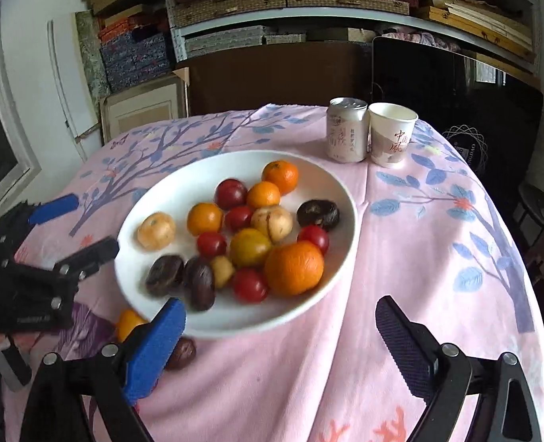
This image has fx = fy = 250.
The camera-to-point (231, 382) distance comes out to 15.6 centimetres.
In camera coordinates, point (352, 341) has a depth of 16.7 centimetres.
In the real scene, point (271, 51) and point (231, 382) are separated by 115.0 centimetres, point to point.
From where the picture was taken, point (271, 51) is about 90.0 centimetres away.
